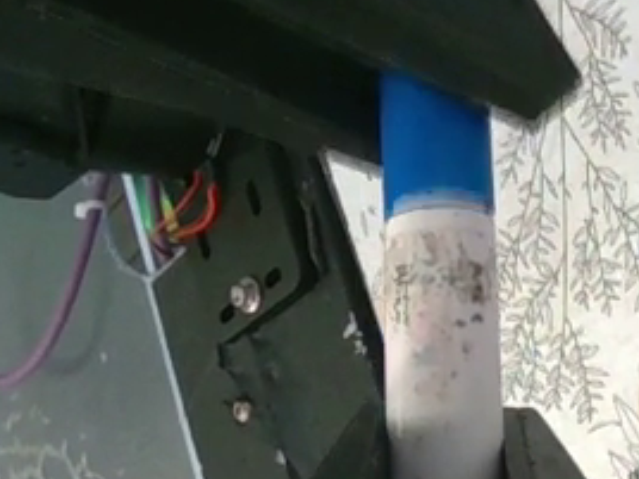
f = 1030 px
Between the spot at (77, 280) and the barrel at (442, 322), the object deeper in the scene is the spot at (77, 280).
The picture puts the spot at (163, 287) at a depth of 492 mm.
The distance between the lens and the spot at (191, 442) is 471 mm.
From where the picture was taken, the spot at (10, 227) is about 616 mm away.
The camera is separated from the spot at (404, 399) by 125 mm.
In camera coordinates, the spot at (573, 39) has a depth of 319 mm.
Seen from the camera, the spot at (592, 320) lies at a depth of 311 mm.
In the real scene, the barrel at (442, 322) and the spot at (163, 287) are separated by 376 mm, point to point.
